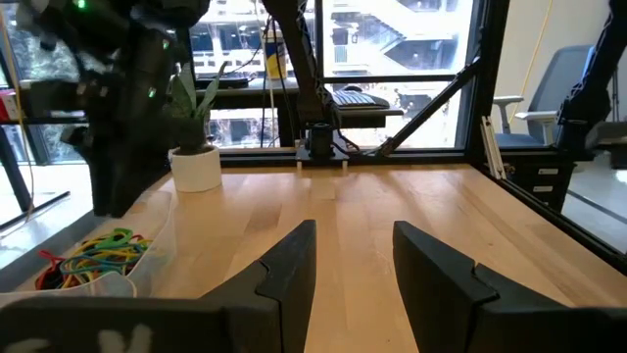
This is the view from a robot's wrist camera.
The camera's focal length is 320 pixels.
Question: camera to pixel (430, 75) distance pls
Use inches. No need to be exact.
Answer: 103 in

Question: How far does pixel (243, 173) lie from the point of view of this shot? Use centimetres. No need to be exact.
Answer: 72 cm

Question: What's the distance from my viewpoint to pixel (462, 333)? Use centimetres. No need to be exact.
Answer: 6 cm

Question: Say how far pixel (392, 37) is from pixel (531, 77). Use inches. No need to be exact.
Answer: 43 in

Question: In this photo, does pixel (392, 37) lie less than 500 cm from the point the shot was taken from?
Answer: yes

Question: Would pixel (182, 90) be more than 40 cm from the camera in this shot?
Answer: yes

